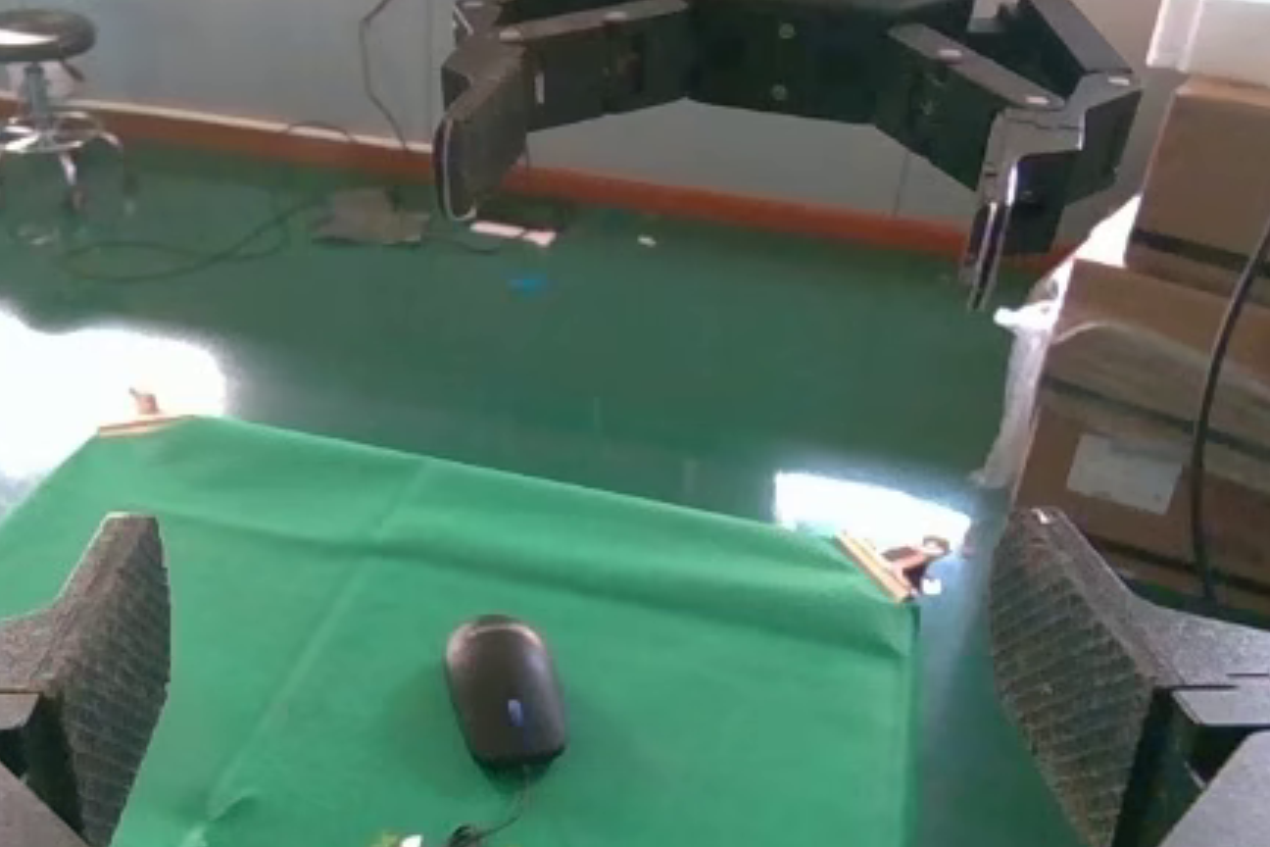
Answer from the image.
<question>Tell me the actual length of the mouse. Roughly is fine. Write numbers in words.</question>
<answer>nine centimetres</answer>
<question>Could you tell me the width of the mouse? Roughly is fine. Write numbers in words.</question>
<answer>six centimetres</answer>
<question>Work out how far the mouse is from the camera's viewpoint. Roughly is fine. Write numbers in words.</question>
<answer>sixty-seven centimetres</answer>
